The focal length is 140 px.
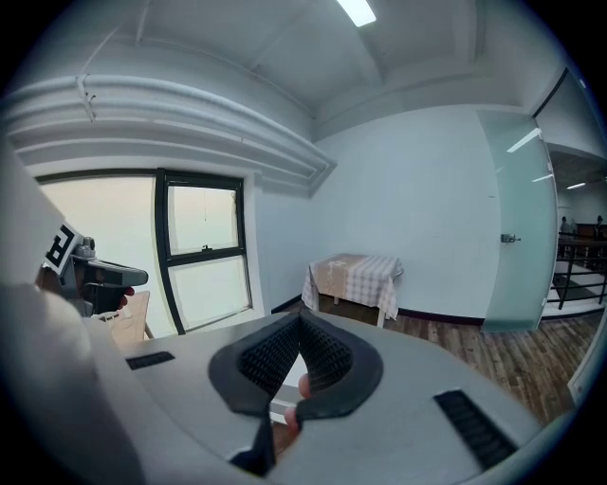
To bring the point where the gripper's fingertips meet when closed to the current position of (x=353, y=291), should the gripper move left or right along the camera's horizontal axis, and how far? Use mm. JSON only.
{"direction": "right", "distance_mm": 467}

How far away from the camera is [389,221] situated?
1506 millimetres

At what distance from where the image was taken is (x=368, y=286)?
109.1 cm

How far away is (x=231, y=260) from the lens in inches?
64.57

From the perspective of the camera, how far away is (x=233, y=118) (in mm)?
883

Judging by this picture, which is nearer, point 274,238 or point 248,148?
point 248,148

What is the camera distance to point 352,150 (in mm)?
1686

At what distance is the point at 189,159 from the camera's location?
0.970 meters

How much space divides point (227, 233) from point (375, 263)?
164.7 centimetres

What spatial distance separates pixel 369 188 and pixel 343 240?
0.742m

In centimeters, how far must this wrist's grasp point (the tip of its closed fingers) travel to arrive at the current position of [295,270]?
196.5

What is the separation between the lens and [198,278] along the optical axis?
4.394 ft

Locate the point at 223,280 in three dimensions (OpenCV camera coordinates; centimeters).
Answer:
(-91.9, 47.0, 156.5)

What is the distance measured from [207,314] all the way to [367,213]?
2.273m

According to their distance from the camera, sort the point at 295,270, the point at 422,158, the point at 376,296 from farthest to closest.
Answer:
the point at 295,270 → the point at 422,158 → the point at 376,296

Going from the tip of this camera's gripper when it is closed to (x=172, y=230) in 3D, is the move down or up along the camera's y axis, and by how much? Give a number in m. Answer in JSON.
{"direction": "up", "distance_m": 0.160}

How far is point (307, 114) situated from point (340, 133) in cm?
82.3

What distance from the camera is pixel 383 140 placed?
1.402 metres

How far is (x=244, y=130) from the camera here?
100.0 centimetres

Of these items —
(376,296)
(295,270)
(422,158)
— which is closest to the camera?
(376,296)

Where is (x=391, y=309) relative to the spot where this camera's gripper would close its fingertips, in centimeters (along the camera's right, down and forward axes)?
(68.5, 45.6, 81.0)

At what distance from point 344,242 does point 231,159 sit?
1.673 meters

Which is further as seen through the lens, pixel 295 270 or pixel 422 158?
pixel 295 270

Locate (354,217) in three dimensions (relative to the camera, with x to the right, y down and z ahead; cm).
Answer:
(69.4, -31.3, 178.8)

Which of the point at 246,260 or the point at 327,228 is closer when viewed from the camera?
the point at 246,260

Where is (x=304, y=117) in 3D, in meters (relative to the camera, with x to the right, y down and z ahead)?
(0.072, -2.065, 1.967)

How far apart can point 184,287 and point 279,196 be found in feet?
4.984
